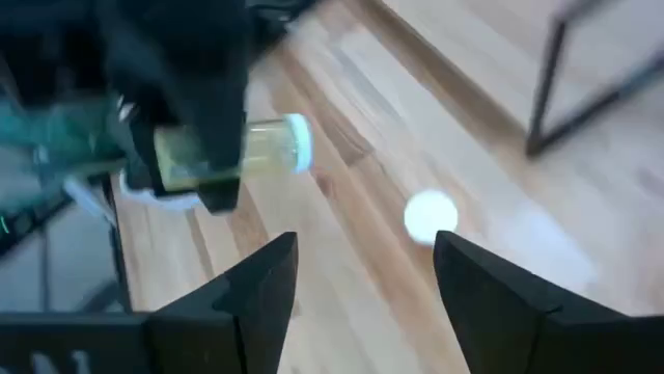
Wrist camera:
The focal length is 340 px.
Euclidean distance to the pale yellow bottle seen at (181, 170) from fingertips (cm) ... 8
